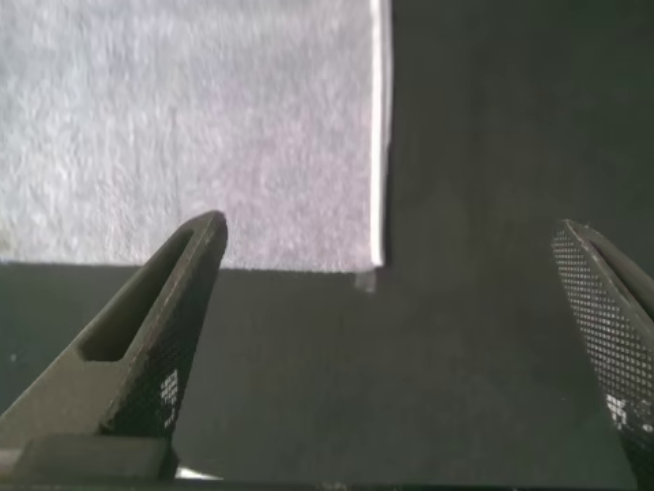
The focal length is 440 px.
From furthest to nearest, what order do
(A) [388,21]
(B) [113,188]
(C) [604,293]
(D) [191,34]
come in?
(B) [113,188]
(D) [191,34]
(A) [388,21]
(C) [604,293]

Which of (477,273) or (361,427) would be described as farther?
(361,427)

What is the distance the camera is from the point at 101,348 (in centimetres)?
8.3

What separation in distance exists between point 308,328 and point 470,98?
0.595 feet

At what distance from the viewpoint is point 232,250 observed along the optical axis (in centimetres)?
31.2

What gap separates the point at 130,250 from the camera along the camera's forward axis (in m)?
0.338

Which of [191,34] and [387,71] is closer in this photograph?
[387,71]

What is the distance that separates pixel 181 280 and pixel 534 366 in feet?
0.793

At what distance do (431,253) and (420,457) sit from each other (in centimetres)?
13.9

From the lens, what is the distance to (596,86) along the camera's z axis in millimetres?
239

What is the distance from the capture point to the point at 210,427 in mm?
342

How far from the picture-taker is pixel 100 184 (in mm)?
339

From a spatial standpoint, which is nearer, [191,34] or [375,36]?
[375,36]

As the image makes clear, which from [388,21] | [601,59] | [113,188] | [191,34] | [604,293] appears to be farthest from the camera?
[113,188]

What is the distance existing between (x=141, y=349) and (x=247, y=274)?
0.238 m

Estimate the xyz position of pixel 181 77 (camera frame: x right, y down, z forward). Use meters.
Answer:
(-0.098, -0.114, 0.306)

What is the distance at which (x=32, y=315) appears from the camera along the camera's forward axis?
0.386 meters

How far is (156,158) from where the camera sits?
1.054 ft

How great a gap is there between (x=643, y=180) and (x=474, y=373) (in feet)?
0.491

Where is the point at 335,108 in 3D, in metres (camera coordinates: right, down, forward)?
(0.006, -0.086, 0.279)

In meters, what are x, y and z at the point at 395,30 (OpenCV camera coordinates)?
(0.042, -0.130, 0.268)

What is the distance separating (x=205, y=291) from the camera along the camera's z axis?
4.35 inches

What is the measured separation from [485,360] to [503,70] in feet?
0.579
